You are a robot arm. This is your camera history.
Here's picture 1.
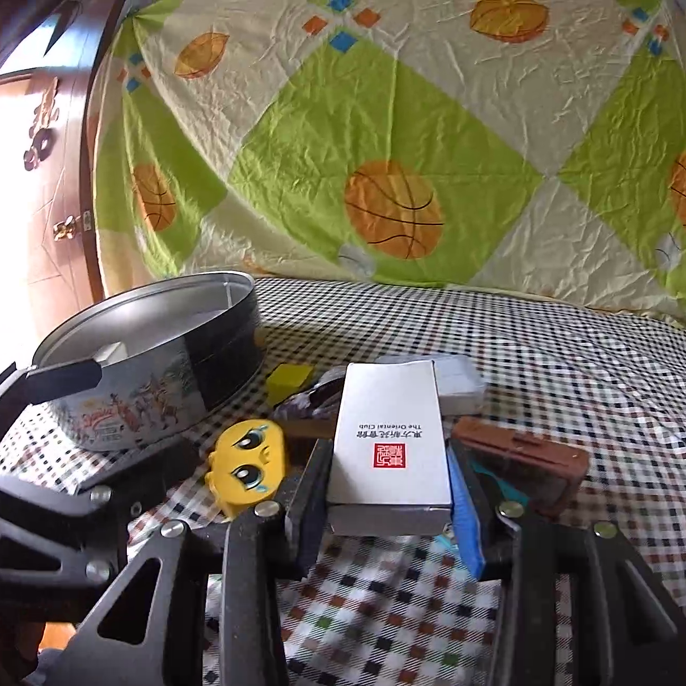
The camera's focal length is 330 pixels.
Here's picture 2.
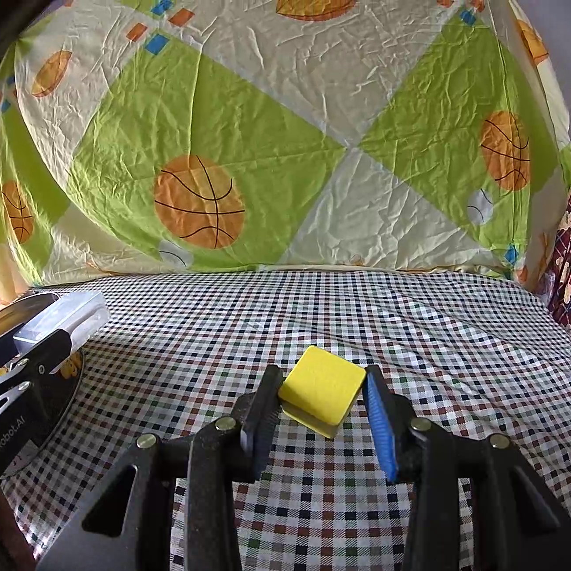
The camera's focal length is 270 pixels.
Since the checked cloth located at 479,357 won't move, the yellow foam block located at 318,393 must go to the right in the image to meet it.
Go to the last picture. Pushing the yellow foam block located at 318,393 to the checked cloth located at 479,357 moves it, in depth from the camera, farther
